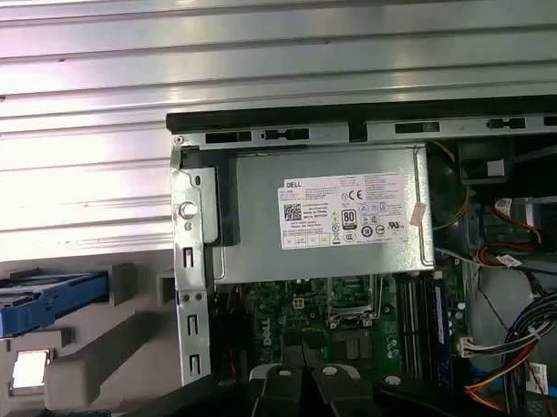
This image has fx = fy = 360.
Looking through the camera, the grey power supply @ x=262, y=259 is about 21.8 centimetres away.
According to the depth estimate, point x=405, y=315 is 35.6 centimetres from the camera.
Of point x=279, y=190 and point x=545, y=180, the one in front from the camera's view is point x=279, y=190.
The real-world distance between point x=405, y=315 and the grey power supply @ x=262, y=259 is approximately 20.6 centimetres.
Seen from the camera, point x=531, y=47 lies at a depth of 39.6 centimetres.
